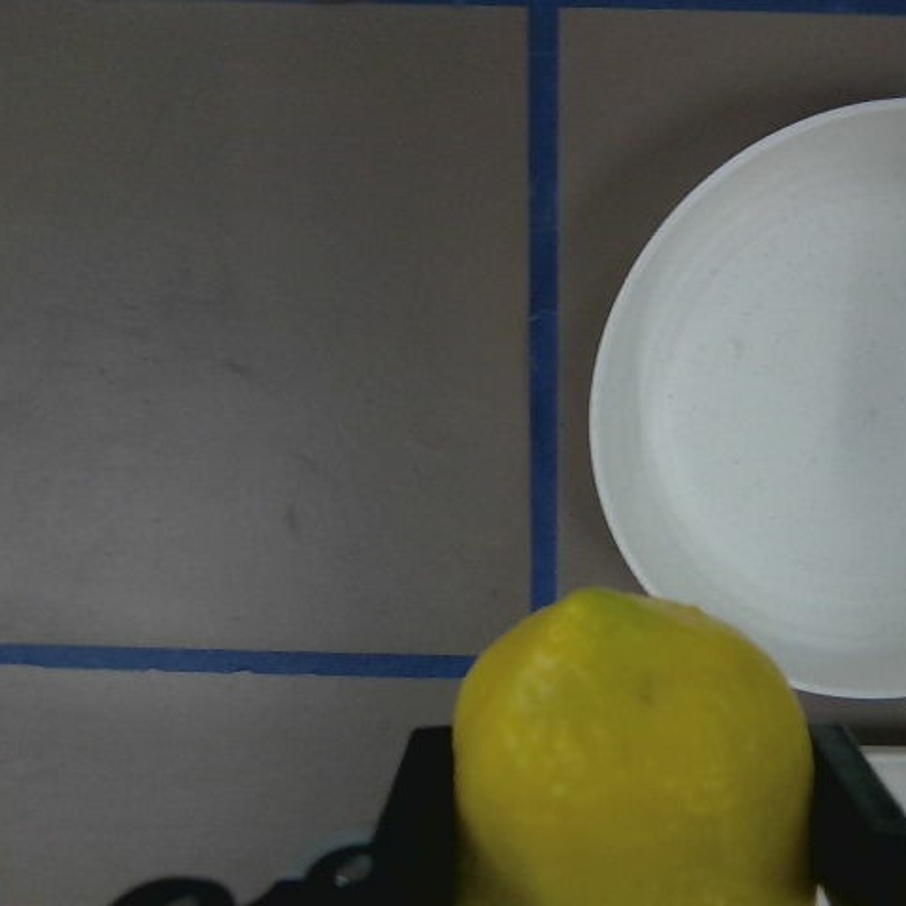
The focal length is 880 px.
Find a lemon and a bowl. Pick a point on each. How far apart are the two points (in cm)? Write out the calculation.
Lemon: pixel (629, 740), depth ≈ 12.0 cm
Bowl: pixel (878, 387), depth ≈ 30.5 cm
Offset across the image ≈ 11.9 cm
Depth offset = 30.5 - 12.0 = 18.5 cm
Total distance = √(offset across the image² + depth offset²) = √(11.9² + 18.5²) = 22.0 cm
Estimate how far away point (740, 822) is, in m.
0.119
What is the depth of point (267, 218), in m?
0.298
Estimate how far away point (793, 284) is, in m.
0.296
